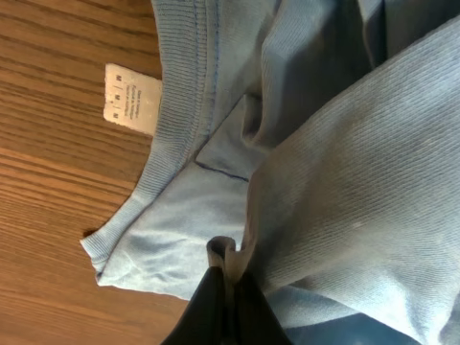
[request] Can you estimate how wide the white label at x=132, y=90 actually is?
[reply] 23 mm
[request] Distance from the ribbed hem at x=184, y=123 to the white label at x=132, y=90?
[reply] 24 mm
